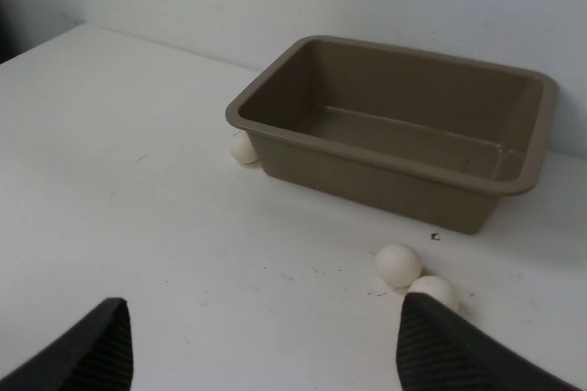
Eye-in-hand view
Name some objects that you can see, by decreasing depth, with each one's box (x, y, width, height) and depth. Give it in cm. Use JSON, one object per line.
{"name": "brown plastic bin", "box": [226, 37, 332, 196], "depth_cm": 61.8}
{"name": "white ball", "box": [230, 131, 27, 33], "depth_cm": 59.7}
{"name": "white ball", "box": [375, 243, 47, 45], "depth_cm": 43.6}

